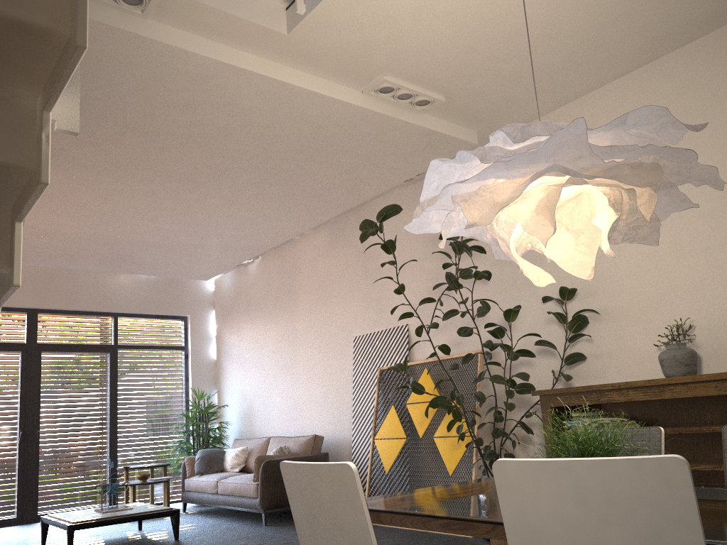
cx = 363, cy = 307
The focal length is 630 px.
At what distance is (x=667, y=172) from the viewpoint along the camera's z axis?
7.22 ft

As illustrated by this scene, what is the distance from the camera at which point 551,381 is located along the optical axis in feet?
17.3

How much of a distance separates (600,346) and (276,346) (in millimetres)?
4974

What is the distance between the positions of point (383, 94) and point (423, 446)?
3.26 meters

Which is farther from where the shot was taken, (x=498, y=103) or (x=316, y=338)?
(x=316, y=338)

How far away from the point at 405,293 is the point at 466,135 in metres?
1.87

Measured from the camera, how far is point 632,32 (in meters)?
4.35

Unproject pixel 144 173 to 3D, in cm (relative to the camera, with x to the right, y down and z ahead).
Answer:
(-203, -124, 582)

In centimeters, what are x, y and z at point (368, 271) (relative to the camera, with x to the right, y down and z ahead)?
(5, -42, 732)

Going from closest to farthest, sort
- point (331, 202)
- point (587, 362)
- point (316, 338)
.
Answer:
1. point (587, 362)
2. point (331, 202)
3. point (316, 338)

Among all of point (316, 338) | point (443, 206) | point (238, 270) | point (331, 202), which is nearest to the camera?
point (443, 206)

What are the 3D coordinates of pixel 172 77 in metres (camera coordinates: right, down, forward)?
(-1.31, -1.57, 4.29)

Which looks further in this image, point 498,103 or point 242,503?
point 242,503

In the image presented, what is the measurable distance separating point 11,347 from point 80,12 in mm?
8620

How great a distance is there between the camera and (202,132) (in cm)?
510

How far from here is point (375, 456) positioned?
21.7 ft

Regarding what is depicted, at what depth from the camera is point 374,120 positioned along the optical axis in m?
5.10

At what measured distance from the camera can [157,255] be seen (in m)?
8.51

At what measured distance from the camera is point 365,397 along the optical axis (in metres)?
7.09

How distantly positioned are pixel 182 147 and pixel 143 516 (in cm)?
350

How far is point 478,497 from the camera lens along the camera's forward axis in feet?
7.78

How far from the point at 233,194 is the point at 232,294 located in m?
3.72
